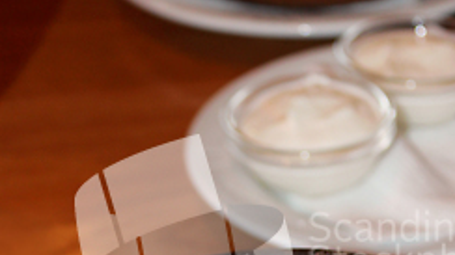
Prompt: In terms of distance to the camera, which is greater: the white plate at (301, 23) or the glass bowl of white sauce at (310, 129)?
Response: Probably the white plate.

Prompt: Please estimate how far the white plate at (301, 23) lies from the glass bowl of white sauce at (310, 129).
Response: They're about 13.4 cm apart.

Prompt: need width of the glass bowl of white sauce at (310, 129)
Response: Best guess: 6.9 cm.

